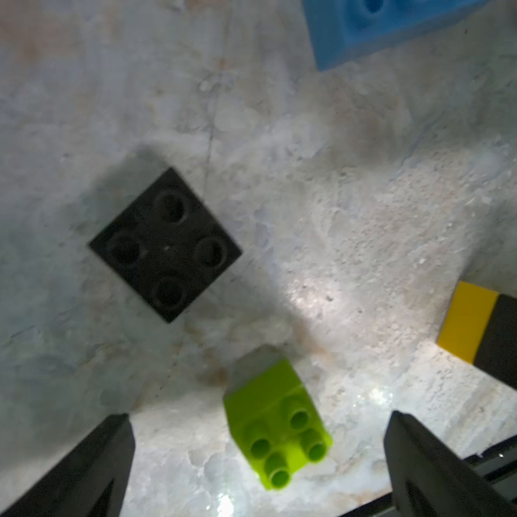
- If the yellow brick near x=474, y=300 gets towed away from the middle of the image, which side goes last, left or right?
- left
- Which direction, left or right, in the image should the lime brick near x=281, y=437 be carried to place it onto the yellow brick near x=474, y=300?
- right
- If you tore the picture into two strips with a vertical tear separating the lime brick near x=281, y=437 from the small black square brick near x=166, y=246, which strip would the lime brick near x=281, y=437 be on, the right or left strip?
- right
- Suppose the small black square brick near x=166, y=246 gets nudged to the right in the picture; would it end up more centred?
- yes
